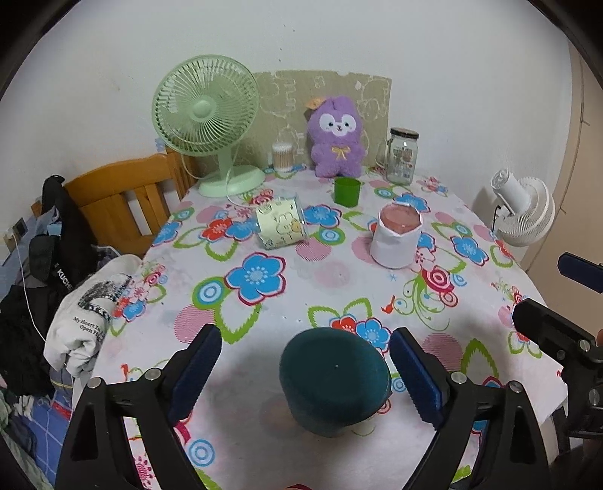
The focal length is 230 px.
Which side of the white paper-wrapped cup near (396, 239) needs a block so the green fan can't slide sideways into it, right or left, from the camera's view?

left

One person says the white paper-wrapped cup near (396, 239) is left of the green fan in the camera view; another says right. Which word did the correct person use: right or left?

right

To stretch a string straight from the camera to one object, which needs the shorter string, the green fan or the dark teal cup near (334, 379)?

the dark teal cup

A list sorted from nearest to farthest from the camera puts the dark teal cup near (334, 379) before the white paper-wrapped cup near (396, 239). Is that order wrong or correct?

correct

